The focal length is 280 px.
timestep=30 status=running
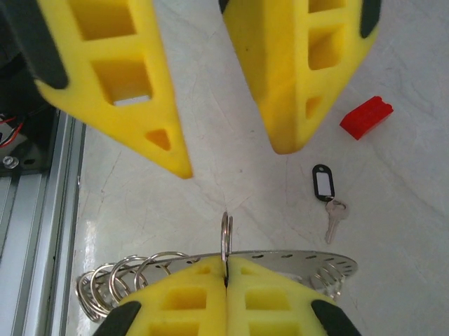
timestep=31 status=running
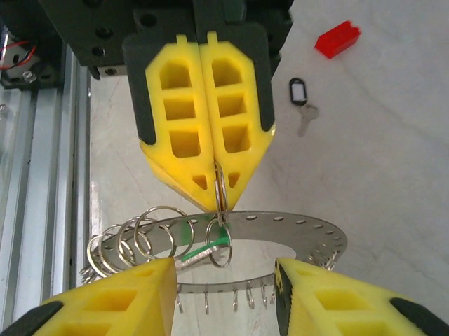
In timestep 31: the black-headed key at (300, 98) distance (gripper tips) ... 313 mm
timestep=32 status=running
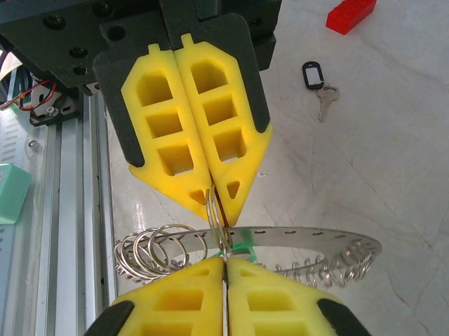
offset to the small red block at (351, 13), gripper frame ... 167 mm right, 97 mm up and 343 mm forward
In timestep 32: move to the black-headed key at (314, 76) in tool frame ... 111 mm right, 26 mm up and 285 mm forward
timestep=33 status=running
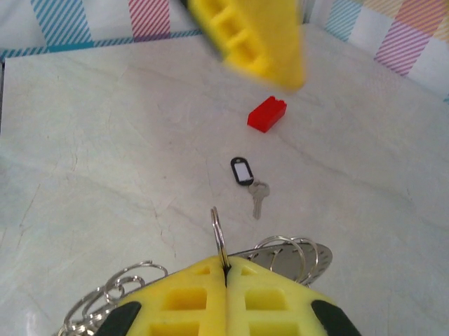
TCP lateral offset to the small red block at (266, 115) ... 63 mm right
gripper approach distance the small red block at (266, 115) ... 325 mm
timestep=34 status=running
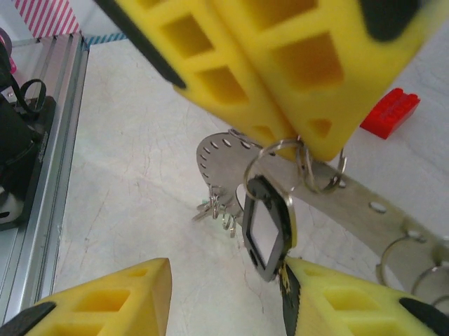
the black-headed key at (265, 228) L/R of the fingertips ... right
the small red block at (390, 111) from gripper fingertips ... 284 mm
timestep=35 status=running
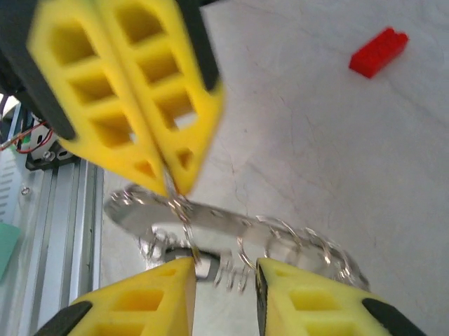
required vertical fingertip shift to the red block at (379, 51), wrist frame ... 55 mm up
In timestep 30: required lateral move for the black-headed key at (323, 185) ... right
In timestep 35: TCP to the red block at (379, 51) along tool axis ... 277 mm
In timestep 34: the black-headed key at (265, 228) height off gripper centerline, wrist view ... 16 mm up
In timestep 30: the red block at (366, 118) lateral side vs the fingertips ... right
